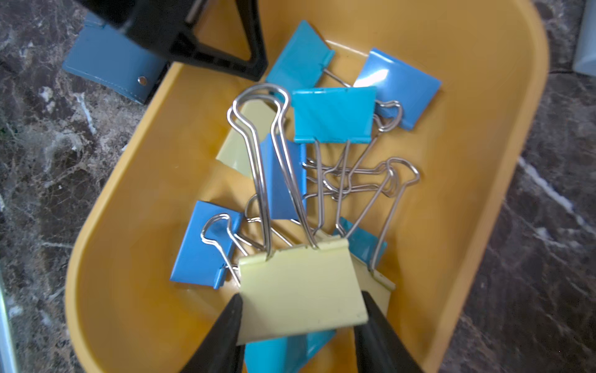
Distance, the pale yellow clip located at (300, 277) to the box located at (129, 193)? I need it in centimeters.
9.9
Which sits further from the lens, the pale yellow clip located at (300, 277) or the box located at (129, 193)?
box
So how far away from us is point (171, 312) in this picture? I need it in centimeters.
13.6
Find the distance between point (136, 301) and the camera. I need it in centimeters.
12.3
